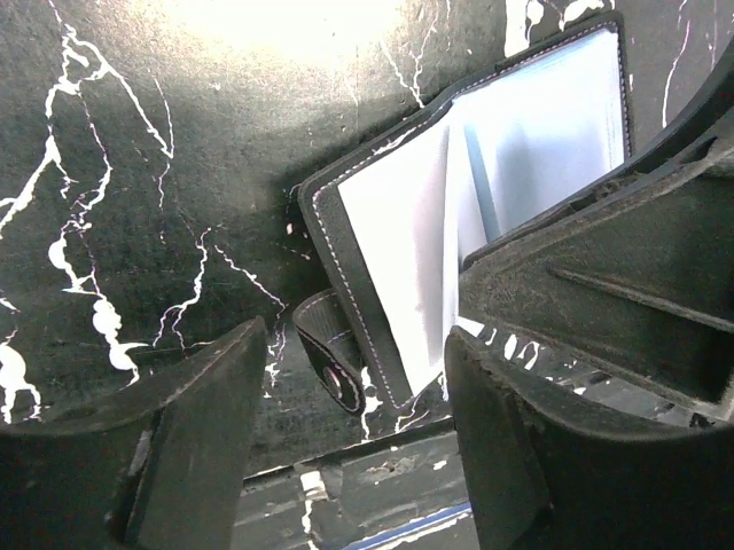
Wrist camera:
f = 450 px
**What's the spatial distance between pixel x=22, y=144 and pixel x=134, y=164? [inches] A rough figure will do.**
1 inch

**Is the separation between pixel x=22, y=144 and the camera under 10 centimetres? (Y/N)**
N

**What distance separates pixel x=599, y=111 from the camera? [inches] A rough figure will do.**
7 inches

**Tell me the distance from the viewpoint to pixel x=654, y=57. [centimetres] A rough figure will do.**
20 centimetres

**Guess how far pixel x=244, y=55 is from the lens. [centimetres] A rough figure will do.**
14 centimetres

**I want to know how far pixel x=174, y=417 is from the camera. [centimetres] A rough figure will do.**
8 centimetres

